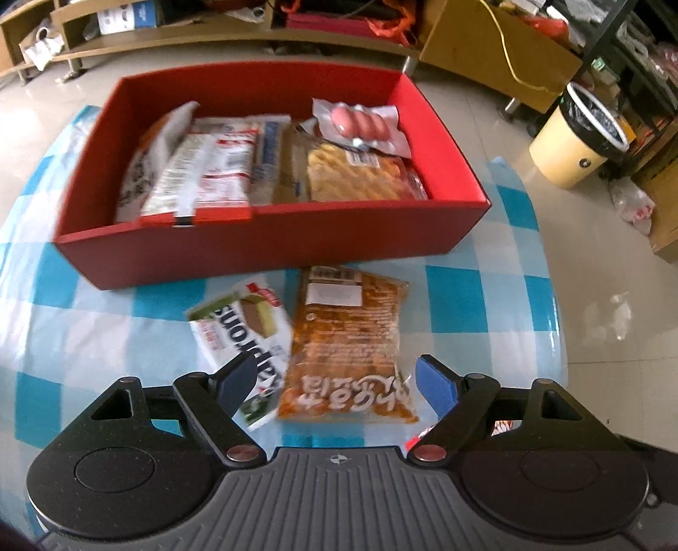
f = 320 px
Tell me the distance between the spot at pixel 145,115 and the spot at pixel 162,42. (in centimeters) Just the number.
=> 65.2
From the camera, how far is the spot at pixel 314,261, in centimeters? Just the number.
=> 22.0
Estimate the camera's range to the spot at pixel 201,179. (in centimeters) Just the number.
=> 16.2
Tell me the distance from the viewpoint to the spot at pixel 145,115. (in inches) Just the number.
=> 9.0
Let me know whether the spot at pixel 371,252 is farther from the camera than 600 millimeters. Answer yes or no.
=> no
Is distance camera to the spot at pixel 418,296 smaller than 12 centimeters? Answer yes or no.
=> no
